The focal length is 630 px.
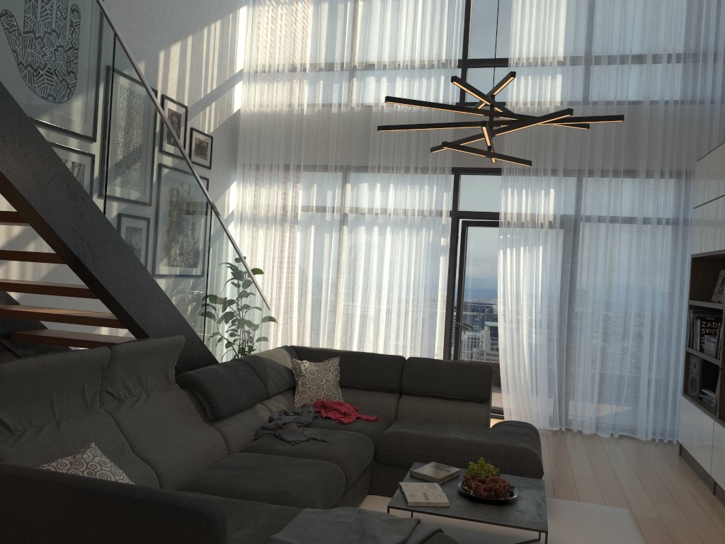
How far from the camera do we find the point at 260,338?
4.93m

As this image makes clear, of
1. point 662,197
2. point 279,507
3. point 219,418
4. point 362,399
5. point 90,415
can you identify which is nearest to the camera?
point 279,507

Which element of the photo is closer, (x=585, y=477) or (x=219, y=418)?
(x=219, y=418)

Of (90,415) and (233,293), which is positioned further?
(233,293)

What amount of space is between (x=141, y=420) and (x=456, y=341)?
4.11m

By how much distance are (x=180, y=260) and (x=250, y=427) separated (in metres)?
1.07

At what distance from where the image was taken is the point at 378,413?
4.43 metres

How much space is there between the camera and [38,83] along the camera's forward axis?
2601mm

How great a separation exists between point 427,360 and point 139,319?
2.21 meters

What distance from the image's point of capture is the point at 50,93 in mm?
2668

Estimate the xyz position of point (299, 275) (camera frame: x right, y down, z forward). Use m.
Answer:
(-0.66, 0.03, 6.54)

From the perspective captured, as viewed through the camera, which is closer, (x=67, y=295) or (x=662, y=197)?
(x=67, y=295)

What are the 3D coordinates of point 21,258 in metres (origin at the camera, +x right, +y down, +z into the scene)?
(-1.66, -0.06, 3.06)

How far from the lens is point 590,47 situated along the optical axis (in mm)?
5875

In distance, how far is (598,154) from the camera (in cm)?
579

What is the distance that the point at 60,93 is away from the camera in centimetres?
272

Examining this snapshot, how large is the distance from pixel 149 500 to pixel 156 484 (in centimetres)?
86

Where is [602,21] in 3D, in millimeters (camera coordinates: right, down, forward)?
(2237, -2337, 5862)

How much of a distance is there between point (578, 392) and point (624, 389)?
0.40m

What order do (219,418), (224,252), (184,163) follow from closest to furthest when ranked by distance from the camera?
(219,418)
(184,163)
(224,252)

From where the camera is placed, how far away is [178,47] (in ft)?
18.5

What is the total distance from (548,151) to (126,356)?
4366 mm

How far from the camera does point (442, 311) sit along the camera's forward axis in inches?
242
